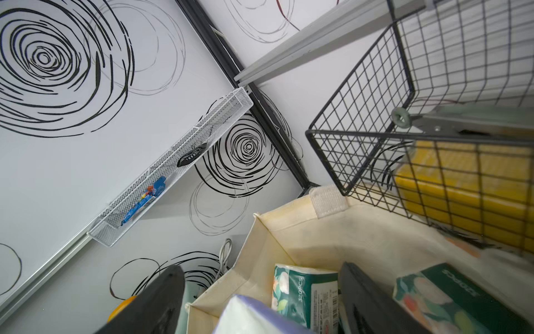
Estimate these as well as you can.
To reach the dark green tissue pack near <303, 292>, how far do I go left or right, up or down, forward or back? I need it in centimetres.
Right by 4.6cm / down by 12.2cm / forward by 6.5cm.
